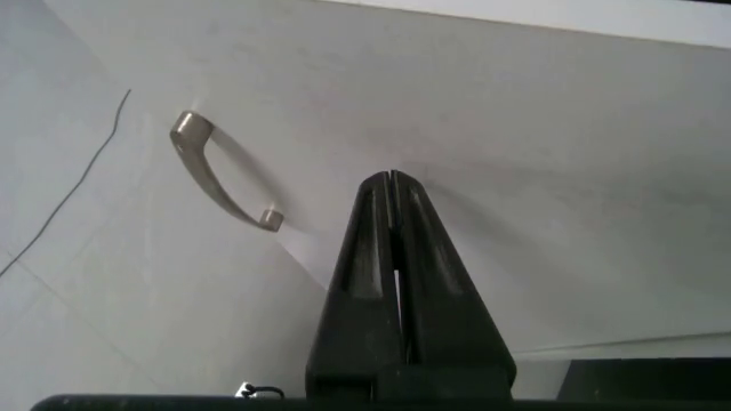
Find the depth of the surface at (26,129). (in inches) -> 42.8 in
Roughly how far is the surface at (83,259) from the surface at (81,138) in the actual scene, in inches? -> 14.3 in
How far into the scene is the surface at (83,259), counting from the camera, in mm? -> 904 mm
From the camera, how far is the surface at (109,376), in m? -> 0.805 m
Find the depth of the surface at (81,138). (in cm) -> 103.8 cm
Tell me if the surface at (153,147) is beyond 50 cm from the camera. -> Yep
